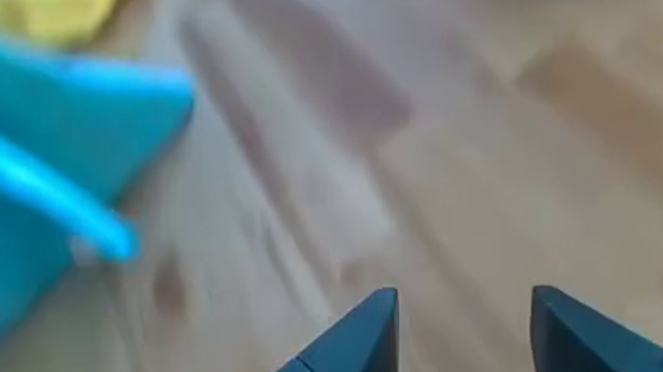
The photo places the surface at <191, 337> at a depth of 26.0 cm.
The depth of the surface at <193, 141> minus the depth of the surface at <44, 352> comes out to 4.6 cm.
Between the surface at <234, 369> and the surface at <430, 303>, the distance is 9.0 cm.
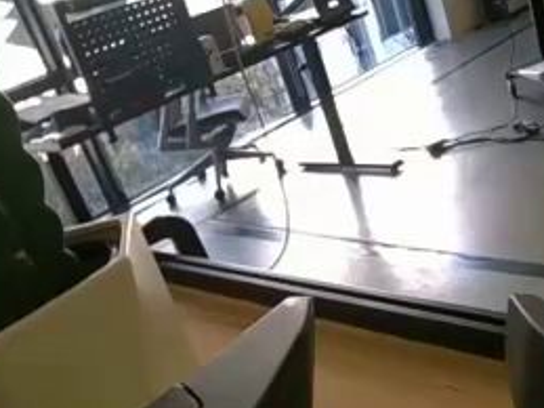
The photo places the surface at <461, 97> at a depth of 420.3 cm.
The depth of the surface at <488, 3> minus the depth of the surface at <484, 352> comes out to 512.7 cm.
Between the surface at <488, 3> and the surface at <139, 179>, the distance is 327.4 cm.
